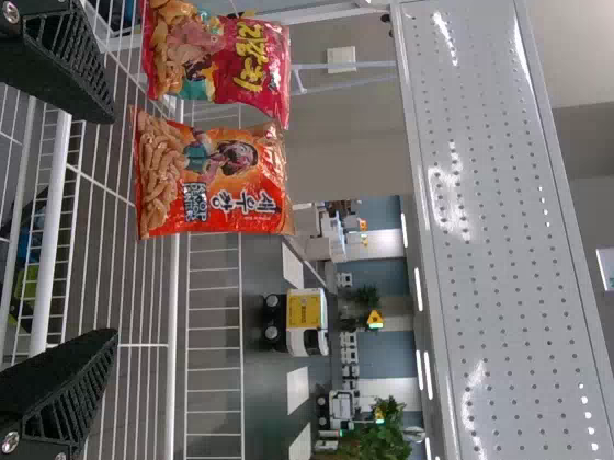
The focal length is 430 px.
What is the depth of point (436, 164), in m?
0.586
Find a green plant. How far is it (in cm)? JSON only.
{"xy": [374, 446], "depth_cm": 692.7}
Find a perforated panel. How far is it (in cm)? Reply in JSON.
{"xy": [522, 238], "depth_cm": 54.3}
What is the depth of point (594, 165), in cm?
204.7
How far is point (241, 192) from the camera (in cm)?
56.6
